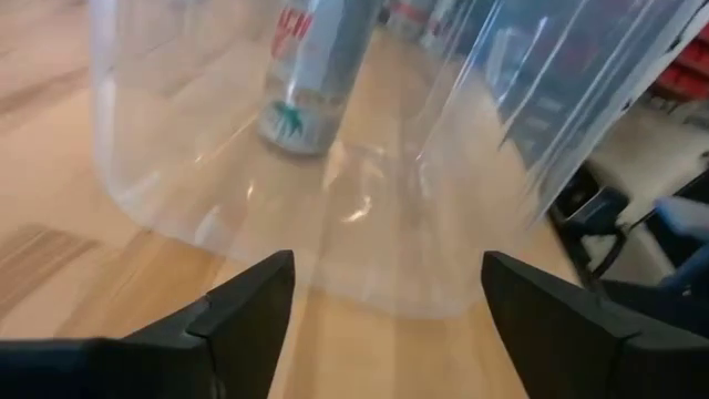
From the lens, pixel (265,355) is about 8.1 centimetres away.
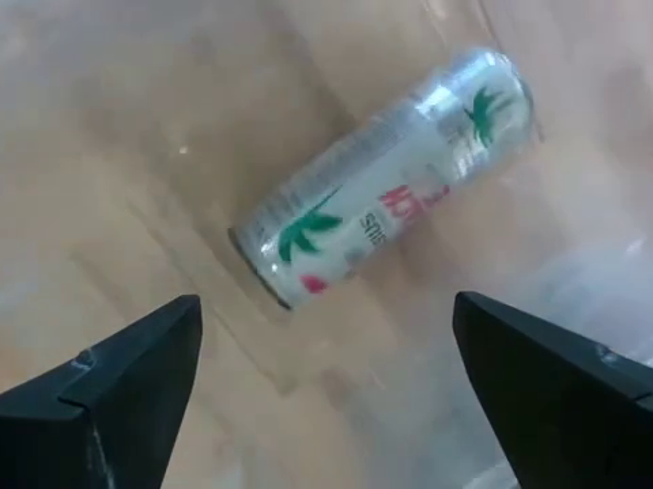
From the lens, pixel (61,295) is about 24.4 centimetres away.
